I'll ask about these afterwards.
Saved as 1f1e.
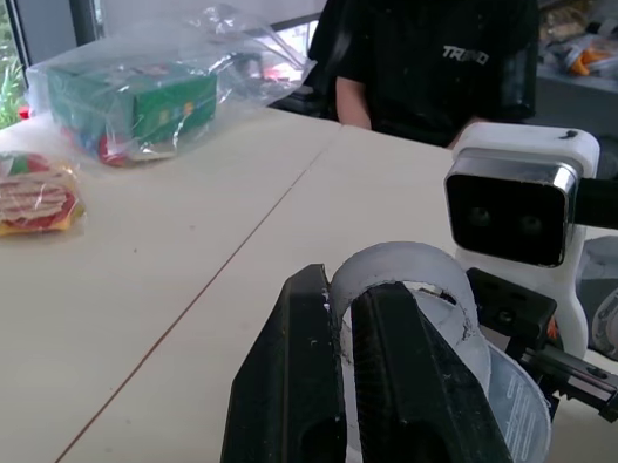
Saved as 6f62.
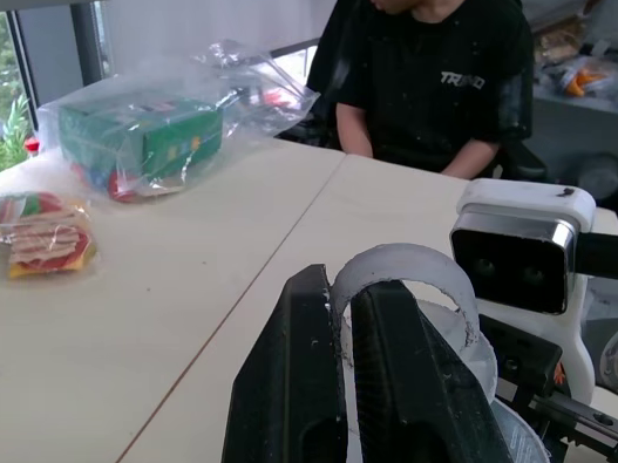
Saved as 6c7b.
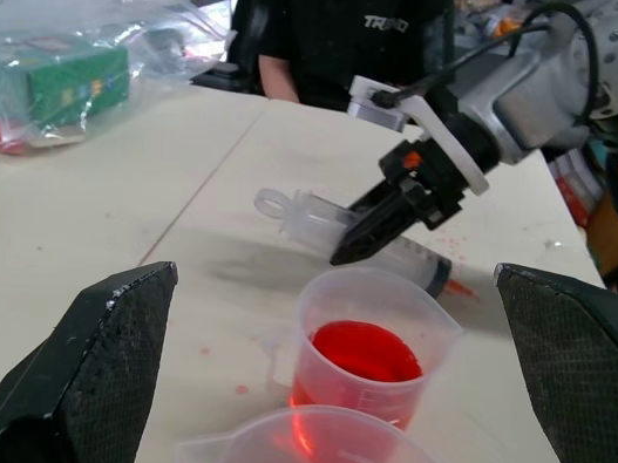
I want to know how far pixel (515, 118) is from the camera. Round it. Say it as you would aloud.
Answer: thirty centimetres
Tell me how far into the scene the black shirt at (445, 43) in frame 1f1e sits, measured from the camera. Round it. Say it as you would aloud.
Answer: ninety-eight centimetres
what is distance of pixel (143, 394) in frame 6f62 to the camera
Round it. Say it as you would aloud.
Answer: thirty-three centimetres
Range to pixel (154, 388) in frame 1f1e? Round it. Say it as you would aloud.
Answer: thirty centimetres
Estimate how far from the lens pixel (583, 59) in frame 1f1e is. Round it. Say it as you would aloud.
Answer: one hundred thirty-one centimetres
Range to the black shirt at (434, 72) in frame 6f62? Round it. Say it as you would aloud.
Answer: one hundred one centimetres
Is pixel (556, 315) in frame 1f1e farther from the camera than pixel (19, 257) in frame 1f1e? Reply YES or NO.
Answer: NO
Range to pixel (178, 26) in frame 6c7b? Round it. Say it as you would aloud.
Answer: sixty-three centimetres
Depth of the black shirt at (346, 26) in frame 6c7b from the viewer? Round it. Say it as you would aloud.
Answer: ninety-eight centimetres
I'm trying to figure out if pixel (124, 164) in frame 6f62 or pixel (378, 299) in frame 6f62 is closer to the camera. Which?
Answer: pixel (378, 299) in frame 6f62
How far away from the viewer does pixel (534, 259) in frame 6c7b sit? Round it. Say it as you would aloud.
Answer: forty-four centimetres
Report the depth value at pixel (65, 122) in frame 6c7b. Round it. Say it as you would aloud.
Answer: forty-nine centimetres
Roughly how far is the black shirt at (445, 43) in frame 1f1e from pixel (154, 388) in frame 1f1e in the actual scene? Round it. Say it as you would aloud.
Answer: ninety-three centimetres
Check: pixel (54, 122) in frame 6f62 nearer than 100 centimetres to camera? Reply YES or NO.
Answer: YES
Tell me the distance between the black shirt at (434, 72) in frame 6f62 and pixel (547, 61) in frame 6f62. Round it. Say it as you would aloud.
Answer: fifty-nine centimetres
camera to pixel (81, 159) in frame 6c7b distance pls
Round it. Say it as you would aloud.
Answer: forty-eight centimetres
